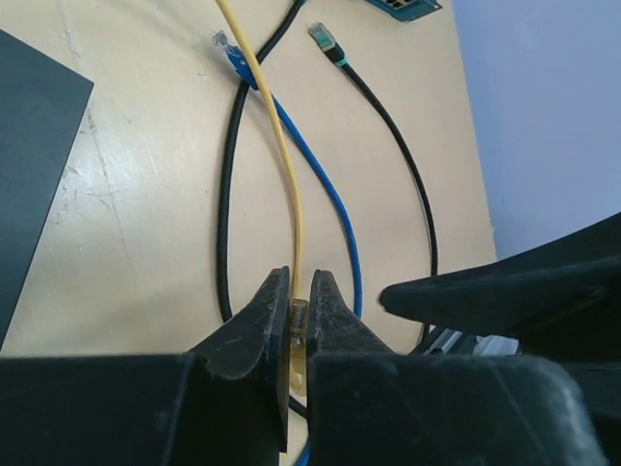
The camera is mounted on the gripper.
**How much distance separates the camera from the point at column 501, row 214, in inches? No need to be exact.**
28 in

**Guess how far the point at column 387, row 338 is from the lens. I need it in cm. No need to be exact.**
41 cm

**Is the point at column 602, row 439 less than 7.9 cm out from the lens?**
no

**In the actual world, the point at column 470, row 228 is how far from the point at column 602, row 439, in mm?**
495 mm

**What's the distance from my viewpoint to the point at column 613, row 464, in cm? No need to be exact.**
14 cm

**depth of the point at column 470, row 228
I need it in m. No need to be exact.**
0.61 m

